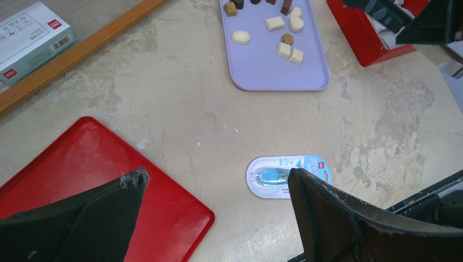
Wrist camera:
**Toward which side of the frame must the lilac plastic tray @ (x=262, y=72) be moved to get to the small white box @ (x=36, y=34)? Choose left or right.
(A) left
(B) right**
(A)

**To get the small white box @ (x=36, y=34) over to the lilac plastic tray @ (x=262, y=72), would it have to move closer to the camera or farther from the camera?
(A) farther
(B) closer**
(A)

